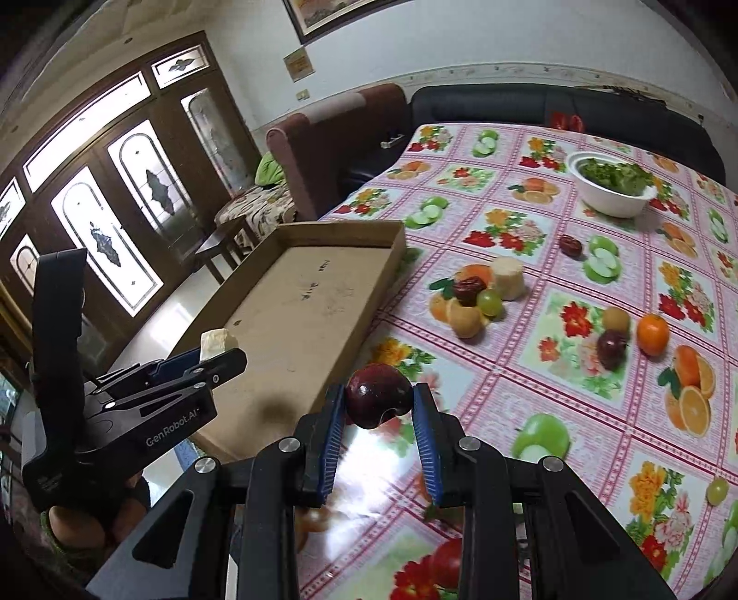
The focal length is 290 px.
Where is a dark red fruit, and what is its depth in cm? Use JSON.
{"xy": [378, 393], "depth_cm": 10.9}
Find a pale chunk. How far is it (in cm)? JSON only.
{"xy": [217, 342], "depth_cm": 19.0}
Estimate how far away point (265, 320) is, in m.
0.311
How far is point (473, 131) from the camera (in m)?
0.467
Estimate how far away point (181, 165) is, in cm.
212.0
